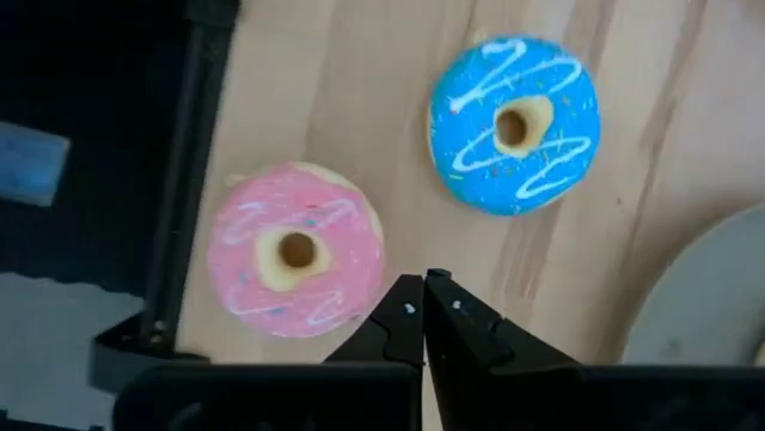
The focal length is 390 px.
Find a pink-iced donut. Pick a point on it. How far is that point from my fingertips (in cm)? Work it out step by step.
Where the fingertips would meet: pixel (423, 284), depth ≈ 10.9 cm
Pink-iced donut: pixel (297, 250), depth ≈ 18.9 cm
Ahead = object depth − fingertip depth = 18.9 − 10.9 = 8.0 cm
Right of the fingertips ≈ -5.4 cm
Down from the fingertips ≈ -0.3 cm
Distance = √(ahead² + right² + down²) = √(8.0² + (-5.4)² + (-0.3)²) = 9.7 cm
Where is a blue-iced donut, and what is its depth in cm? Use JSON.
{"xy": [514, 123], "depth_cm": 18.4}
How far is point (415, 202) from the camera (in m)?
0.199
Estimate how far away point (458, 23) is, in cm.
18.7
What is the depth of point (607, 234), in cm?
21.0
